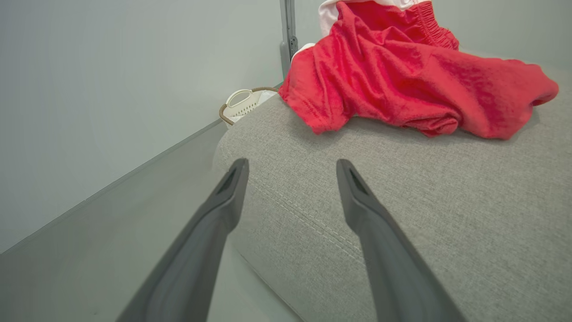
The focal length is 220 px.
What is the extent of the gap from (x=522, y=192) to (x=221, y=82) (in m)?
0.75

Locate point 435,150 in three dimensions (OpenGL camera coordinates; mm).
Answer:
(142, 4, -205)

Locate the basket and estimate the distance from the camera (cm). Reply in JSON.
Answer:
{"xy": [241, 103], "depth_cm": 76.5}

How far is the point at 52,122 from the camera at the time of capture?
44.0 centimetres

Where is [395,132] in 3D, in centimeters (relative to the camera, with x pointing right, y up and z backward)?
(11.5, 2.2, -22.7)

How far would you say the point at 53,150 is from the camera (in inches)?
18.13

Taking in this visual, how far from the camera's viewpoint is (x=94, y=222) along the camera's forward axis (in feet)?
1.68

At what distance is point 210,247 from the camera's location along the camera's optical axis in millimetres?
67

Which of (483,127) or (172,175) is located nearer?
(483,127)

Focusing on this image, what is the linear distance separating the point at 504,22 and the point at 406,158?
657 millimetres

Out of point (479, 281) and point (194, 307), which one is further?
point (479, 281)

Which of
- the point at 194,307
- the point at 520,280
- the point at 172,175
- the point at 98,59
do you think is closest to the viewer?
the point at 194,307

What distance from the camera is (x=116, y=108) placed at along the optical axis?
1.727 feet

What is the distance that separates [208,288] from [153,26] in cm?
64.3

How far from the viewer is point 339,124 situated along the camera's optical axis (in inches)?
8.79

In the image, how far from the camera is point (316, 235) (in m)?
0.18

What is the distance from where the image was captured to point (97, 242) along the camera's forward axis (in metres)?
0.47

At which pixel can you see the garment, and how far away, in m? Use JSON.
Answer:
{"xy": [402, 72], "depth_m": 0.200}

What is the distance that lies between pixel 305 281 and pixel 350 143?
14.0cm
